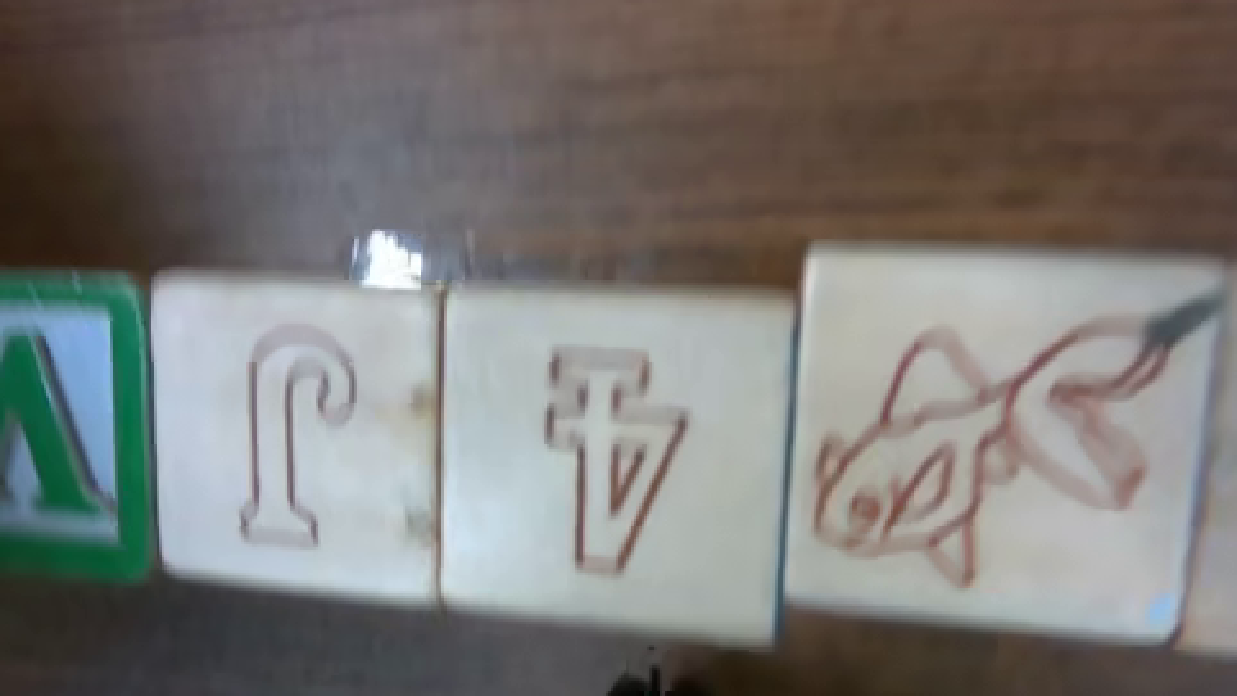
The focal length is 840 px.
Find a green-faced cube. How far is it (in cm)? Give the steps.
Location: (26, 350)
Opposite edges: (21, 275), (32, 567)
Size in the image = √((32 − 21)² + (567 − 275)²) = 292 px
Physical size ≈ 2.9 cm
Distance from the camera = focal length × physical size ÷ size in the image = 840 × 2.9 ÷ 292 = 8.3 cm
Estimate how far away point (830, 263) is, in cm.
6.4
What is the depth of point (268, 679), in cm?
11.4
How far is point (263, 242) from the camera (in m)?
0.107
